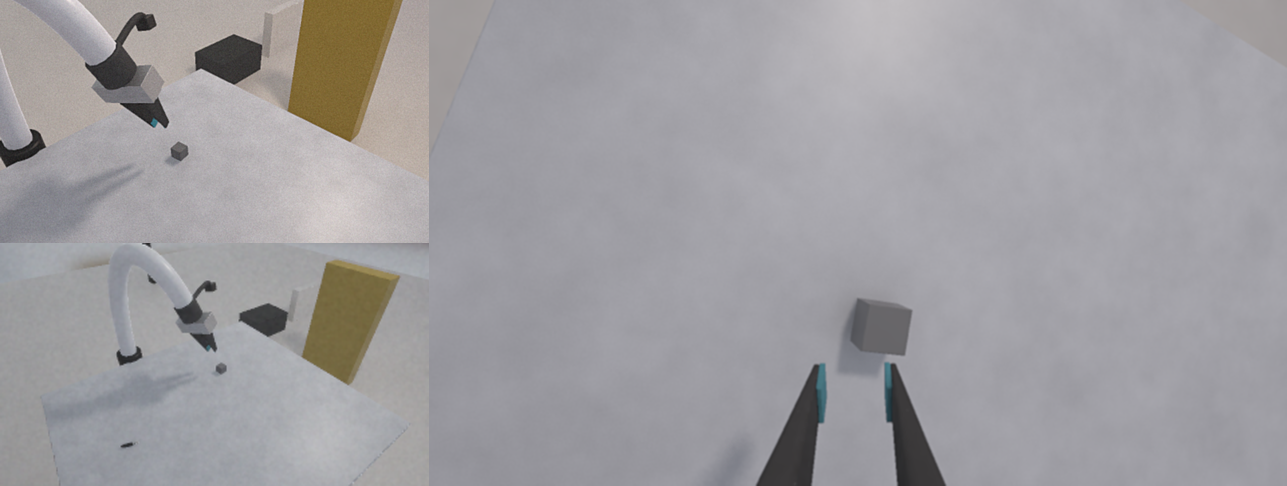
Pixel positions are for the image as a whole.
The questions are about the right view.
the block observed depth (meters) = 0.236
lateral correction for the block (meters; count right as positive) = 0.013
